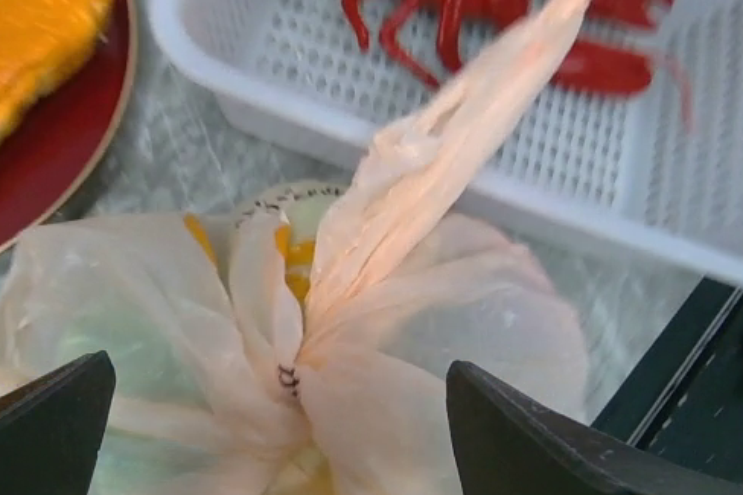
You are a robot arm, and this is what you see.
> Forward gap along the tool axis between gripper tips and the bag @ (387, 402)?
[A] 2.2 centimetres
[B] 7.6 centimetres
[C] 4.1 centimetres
A
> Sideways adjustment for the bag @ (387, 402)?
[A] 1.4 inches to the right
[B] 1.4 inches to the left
A
